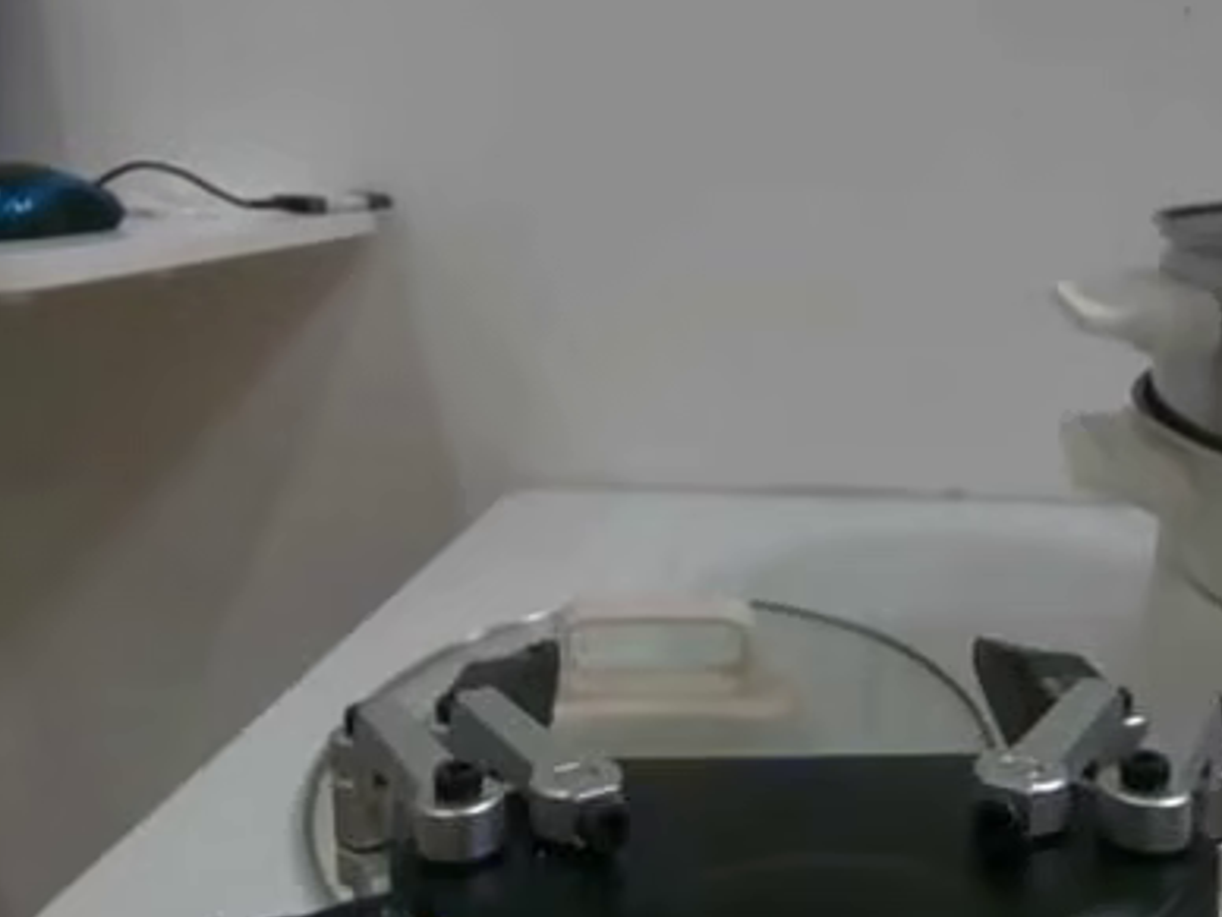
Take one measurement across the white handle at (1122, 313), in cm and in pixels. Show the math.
Real size: about 4.9 cm
Opposite edges: (1066, 313), (1220, 313)
Size in pixels = 1220 - 1066 = 154 px
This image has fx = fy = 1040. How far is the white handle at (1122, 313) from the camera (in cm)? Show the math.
Distance = focal length * real size / size in pixels = 1040 * 4.9 / 154 = 33.1 cm
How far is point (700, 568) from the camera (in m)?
0.636
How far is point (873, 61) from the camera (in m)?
0.684
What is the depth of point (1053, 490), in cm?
73.1
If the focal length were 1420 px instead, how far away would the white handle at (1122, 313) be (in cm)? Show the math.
Distance = focal length * real size / size in pixels = 1420 * 4.9 / 154 = 45.2 cm
